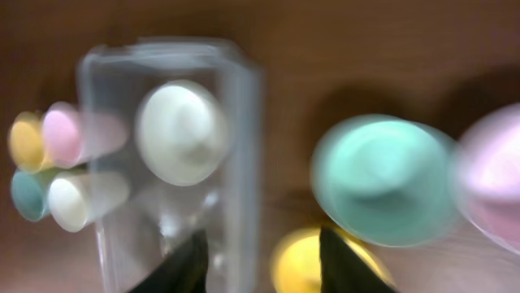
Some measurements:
Should a rope on the container @ (166, 210) be pulled leftwards to centre it in the frame?
Answer:
no
To tow the container @ (166, 210) toward the nearer side edge of the picture, do you pull it right?
Answer:
no
